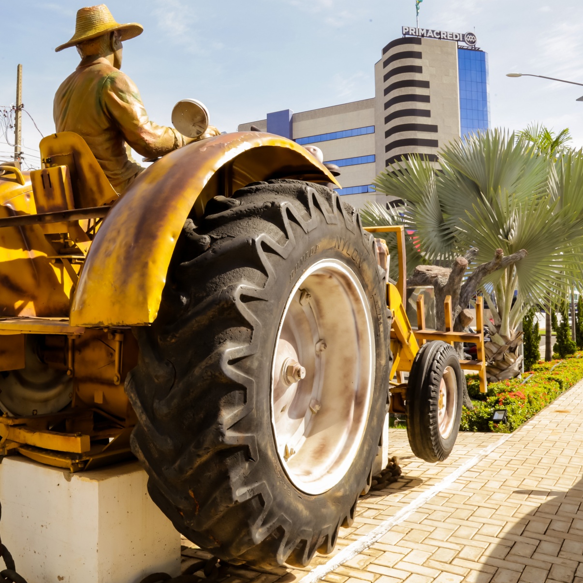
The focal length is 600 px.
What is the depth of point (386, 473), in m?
4.703
